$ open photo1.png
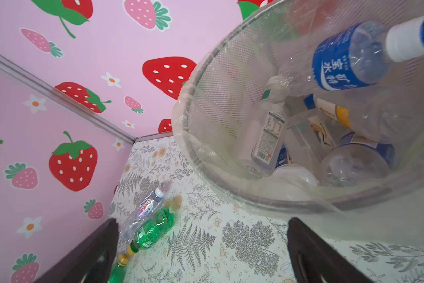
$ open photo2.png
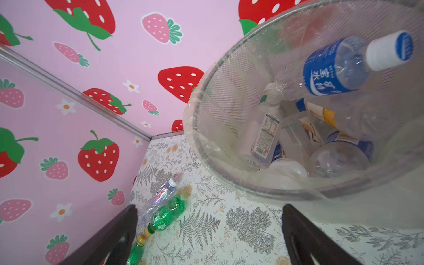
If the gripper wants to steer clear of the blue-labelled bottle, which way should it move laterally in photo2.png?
left
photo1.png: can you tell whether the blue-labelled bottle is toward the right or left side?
right
